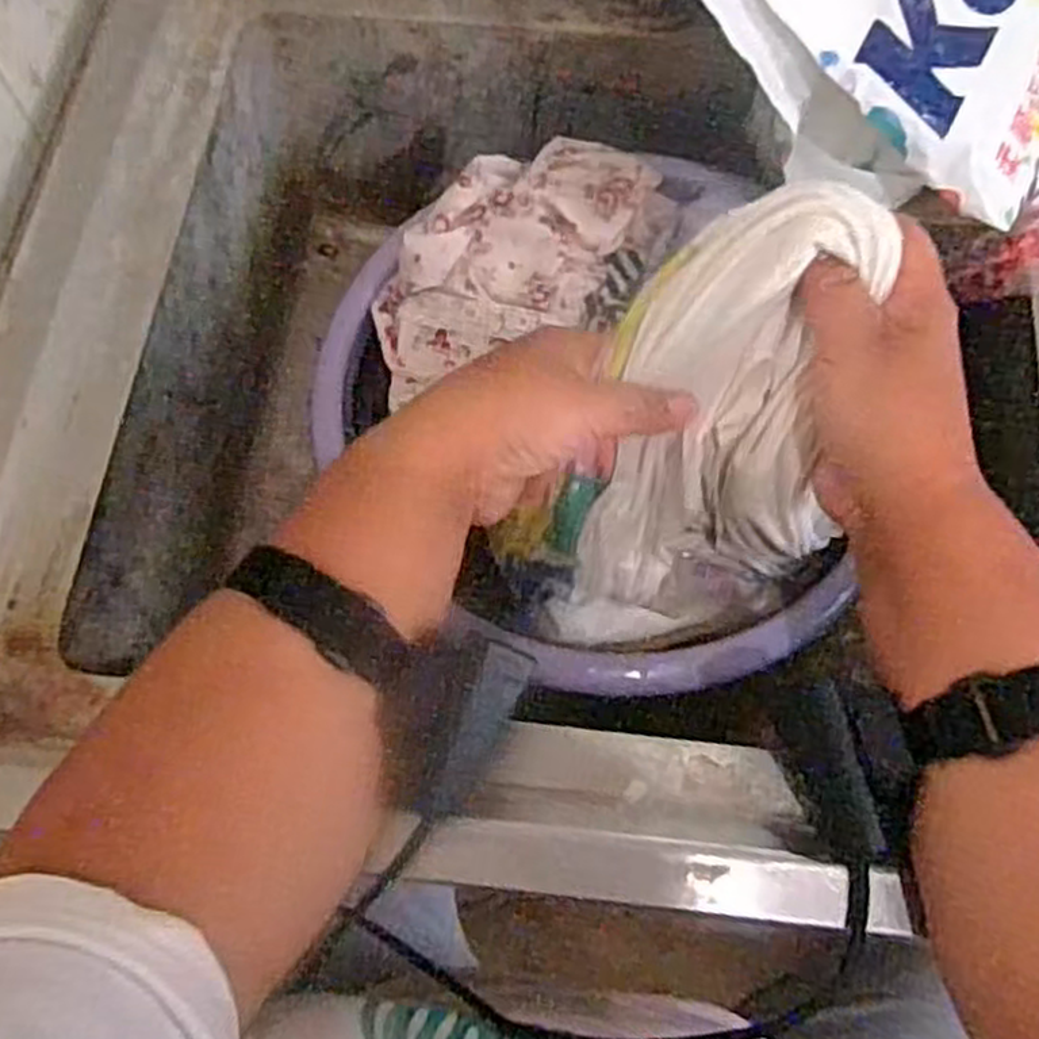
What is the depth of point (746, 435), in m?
0.431
